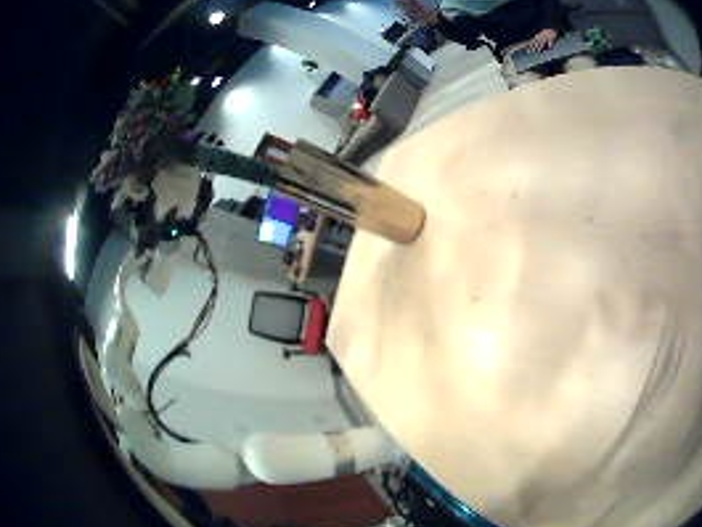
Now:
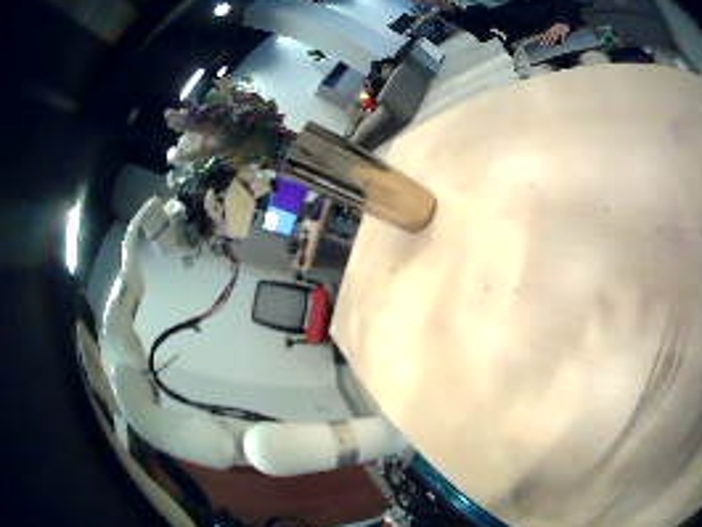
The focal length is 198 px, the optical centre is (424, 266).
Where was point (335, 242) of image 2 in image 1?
[330, 252]
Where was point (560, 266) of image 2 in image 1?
[551, 273]
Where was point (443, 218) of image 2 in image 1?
[434, 229]
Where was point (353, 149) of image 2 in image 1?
[343, 165]
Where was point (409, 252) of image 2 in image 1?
[401, 264]
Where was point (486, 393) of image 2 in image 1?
[482, 402]
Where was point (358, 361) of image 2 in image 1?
[355, 373]
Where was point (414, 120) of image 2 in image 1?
[405, 131]
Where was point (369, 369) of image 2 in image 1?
[366, 381]
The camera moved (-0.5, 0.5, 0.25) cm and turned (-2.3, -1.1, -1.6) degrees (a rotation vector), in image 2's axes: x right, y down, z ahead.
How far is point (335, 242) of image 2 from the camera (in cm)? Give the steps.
In image 1: (330, 252)
Lens distortion: small
Corrected for the turn = (330, 252) rotated by (2.3, 1.1, 1.6) degrees = (335, 242)
Parallax in x = 335 - 335 = 0 px, too small to triangulate
Depth by eye ≈ 230.2 cm
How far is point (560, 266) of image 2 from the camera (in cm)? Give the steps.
In image 1: (551, 273)
Lens distortion: too large to triangulate
Depth by eye ≈ 20.8 cm
